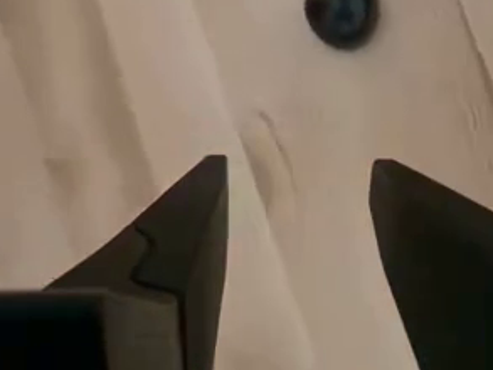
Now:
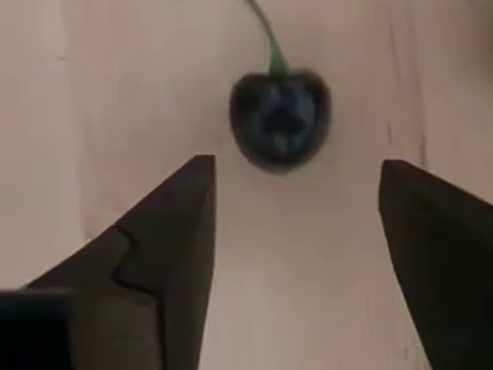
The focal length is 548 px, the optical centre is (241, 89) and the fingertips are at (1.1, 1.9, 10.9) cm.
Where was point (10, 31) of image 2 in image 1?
[159, 17]
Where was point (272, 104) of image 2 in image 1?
[332, 1]
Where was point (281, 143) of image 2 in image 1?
[346, 27]
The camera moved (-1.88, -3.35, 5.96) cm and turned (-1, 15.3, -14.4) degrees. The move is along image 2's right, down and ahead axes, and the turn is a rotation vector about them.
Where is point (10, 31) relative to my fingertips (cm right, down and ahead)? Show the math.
Same point in image 1: (159, 17)
Lens distortion: small
Corrected for the turn = (159, 17) rotated by (1, -15.3, 14.4) degrees = (25, -37)
Disparity in y = -37 − 31 = -68 px
Pixels from centre = -37 − 89 = -126 px
Depth = (focal length × move down − pixels from centre × move ahead) ÷ disparity = (548 × (-3.35) − (-126) × 5.96) ÷ (-68) = (-1835.8 − (-750.96)) ÷ (-68) = -1084.84 ÷ (-68) = 16.0 cm
Right of the camera = (x − centre x) × depth ÷ focal length = (10 − 241) × 16.0 ÷ 548 = -6.7 cm
Down from the camera = (y − centre y) × depth ÷ focal length = (31 − 89) × 16.0 ÷ 548 = -1.7 cm
From the fingertips = (right, down, depth) − fingertips = (-6.7, -1.7, 16.0) − (1.1, 1.9, 10.9) = (-7.8, -3.6, 5.1) cm
Between the fingers? no
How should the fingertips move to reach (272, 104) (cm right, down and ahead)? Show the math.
Same point in image 1: (332, 1)
Lens distortion: small
Corrected for the turn = (332, 1) rotated by (1, -15.3, 14.4) degrees = (206, -1)
Disparity in y = -1 − 104 = -105 px
Pixels from centre = -1 − 89 = -90 px
Depth = (focal length × move down − pixels from centre × move ahead) ÷ disparity = (548 × (-3.35) − (-90) × 5.96) ÷ (-105) = (-1835.8 − (-536.4)) ÷ (-105) = -1299.4 ÷ (-105) = 12.4 cm
Right of the camera = (x − centre x) × depth ÷ focal length = (272 − 241) × 12.4 ÷ 548 = 0.7 cm
Down from the camera = (y − centre y) × depth ÷ focal length = (104 − 89) × 12.4 ÷ 548 = 0.3 cm
From the fingertips = (right, down, depth) − fingertips = (0.7, 0.3, 12.4) − (1.1, 1.9, 10.9) = (-0.4, -1.6, 1.5) cm
Between the fingers? no
